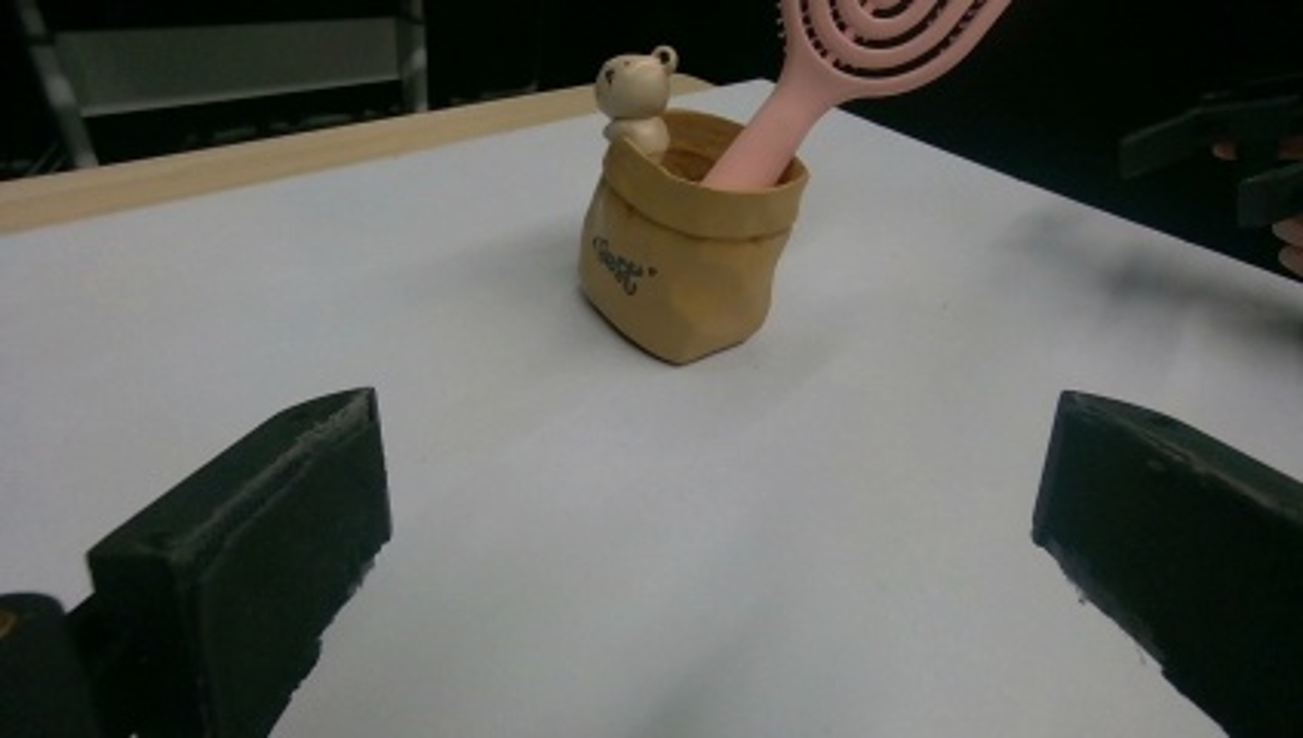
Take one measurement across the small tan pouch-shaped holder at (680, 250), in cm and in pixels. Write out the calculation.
Actual span ≈ 10.4 cm
Edges: (650, 352), (721, 117)
Apparent span = √((721 - 650)² + (352 - 117)²) = 245 px
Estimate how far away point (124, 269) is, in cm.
26.0
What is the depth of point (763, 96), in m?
0.585
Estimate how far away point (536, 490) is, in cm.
21.1
